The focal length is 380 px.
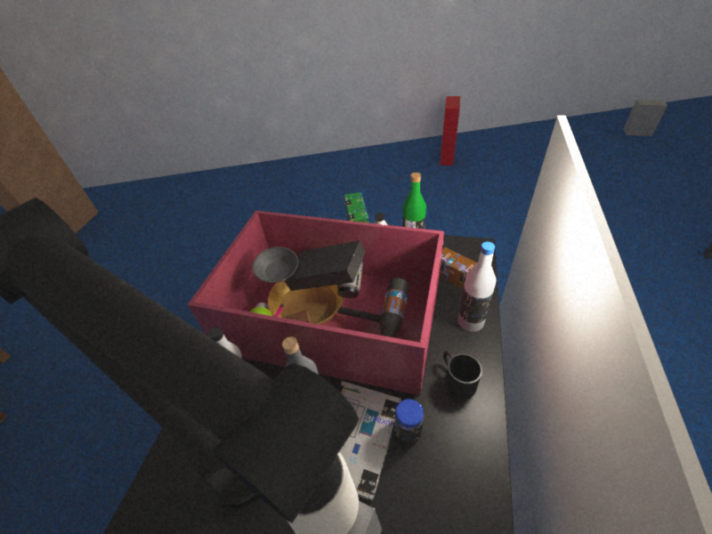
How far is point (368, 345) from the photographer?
88.4 cm

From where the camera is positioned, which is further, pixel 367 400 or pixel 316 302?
pixel 316 302

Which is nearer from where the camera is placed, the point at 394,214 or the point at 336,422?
the point at 336,422

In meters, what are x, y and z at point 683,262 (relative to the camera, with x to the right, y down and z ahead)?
(1.800, -0.022, 2.098)

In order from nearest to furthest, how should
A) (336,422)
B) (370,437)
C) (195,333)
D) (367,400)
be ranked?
(336,422)
(195,333)
(370,437)
(367,400)

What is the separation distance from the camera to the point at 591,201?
0.78 meters

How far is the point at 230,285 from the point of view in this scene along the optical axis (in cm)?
113.3

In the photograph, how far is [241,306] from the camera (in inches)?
47.64

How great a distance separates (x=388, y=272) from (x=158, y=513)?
862mm

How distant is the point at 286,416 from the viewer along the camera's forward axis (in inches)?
12.13

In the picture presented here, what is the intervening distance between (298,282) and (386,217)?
5.099 ft

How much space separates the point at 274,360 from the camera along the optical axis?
3.497ft

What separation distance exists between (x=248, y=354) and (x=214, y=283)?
0.726ft

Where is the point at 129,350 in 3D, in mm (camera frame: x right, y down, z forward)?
(-209, 77, 353)

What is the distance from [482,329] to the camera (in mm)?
1114

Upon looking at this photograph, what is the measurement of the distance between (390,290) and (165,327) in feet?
2.47

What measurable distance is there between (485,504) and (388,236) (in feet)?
2.32

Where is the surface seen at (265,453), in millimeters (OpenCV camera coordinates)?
(-68, 141, 289)

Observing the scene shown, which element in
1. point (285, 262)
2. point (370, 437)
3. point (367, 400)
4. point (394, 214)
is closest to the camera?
point (370, 437)

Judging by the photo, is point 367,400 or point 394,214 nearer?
point 367,400

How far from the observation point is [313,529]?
1.179 feet

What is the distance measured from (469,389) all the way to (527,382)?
0.28 metres

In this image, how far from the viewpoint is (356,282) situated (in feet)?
3.74
